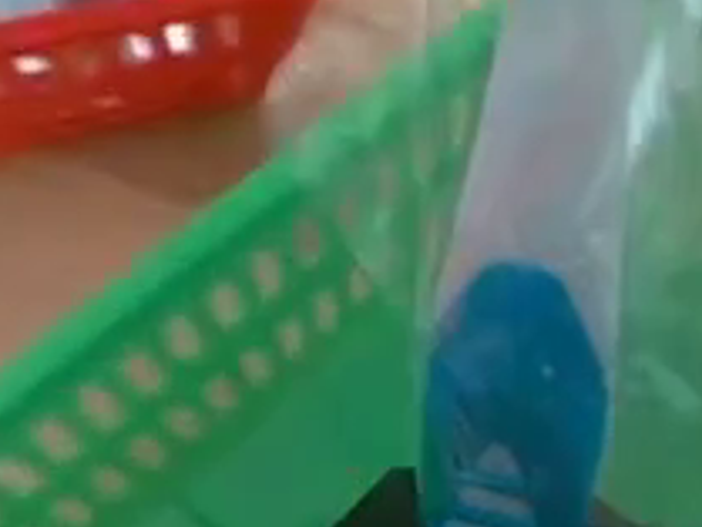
> Give the depth of the surface at (x=196, y=404) relative to the camera. A rough figure will do.
about 6in
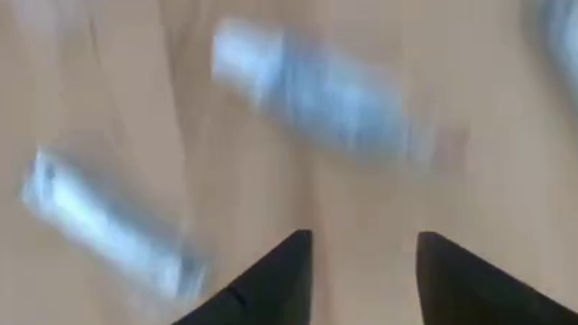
> Give the depth of the surface at (x=148, y=55) relative to the camera. A rough figure will do.
about 8in
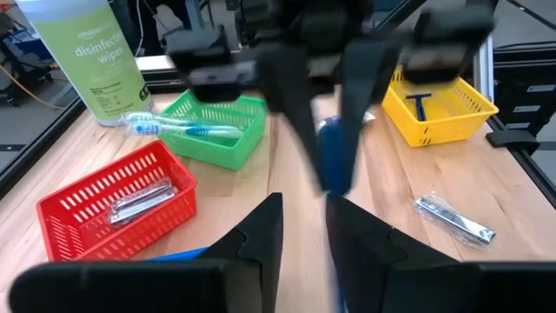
> Give the depth of the surface at (x=282, y=66) relative to the camera. A rough figure will do.
about 6in
